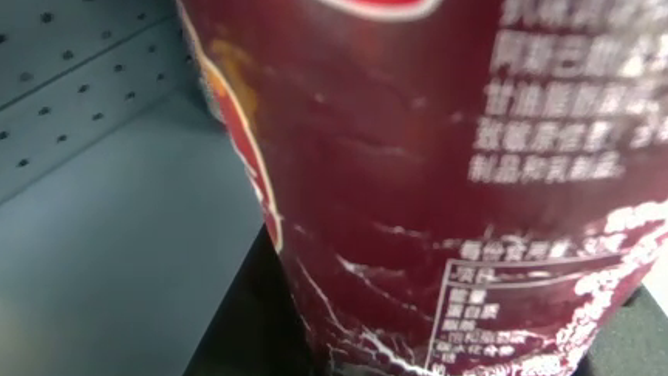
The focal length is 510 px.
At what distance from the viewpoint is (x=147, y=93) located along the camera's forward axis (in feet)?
1.15

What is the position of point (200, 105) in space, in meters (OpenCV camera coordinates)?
(-0.090, -0.056, 0.352)

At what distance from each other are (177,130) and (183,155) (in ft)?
0.08

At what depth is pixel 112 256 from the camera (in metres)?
0.28

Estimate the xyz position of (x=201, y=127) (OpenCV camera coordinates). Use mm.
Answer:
(-85, -39, 338)

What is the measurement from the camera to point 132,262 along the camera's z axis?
277mm

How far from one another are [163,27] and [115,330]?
7.45 inches

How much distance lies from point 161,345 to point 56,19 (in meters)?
0.18

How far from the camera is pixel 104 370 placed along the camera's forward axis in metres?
0.24

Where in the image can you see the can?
[506, 124]

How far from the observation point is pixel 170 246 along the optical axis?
28.1 centimetres

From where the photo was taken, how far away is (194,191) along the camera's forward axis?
303 mm

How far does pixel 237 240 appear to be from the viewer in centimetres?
28.4

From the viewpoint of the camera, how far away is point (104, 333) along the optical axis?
25.4 centimetres

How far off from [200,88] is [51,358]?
19.2 centimetres
